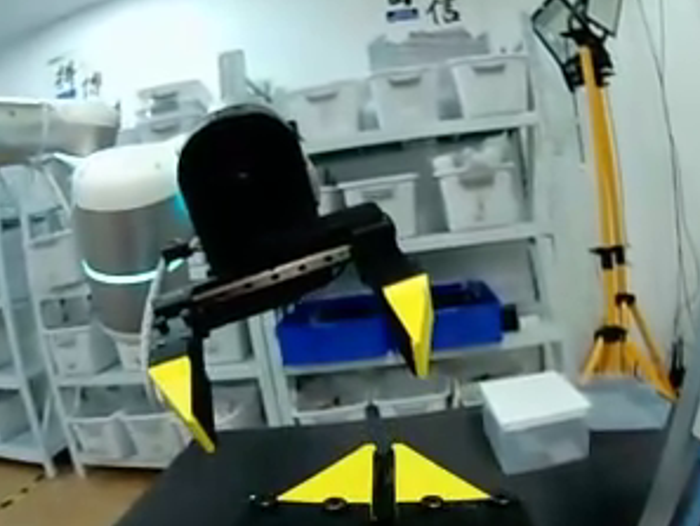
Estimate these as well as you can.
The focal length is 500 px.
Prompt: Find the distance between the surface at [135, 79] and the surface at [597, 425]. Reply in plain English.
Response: Approximately 2.76m.

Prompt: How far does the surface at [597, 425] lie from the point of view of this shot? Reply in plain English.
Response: Roughly 0.48m.

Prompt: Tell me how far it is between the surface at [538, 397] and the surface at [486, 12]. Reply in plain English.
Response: Around 2.25m.

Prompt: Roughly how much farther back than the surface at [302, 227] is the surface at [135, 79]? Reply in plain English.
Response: Around 2.21m deeper.

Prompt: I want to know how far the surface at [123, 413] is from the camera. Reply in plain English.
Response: 2.06m from the camera.

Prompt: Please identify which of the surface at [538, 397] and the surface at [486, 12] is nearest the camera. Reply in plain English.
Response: The surface at [538, 397] is closest.

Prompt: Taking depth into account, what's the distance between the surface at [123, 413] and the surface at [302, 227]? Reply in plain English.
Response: ~2.19m

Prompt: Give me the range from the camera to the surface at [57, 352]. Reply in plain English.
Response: About 2.06m.

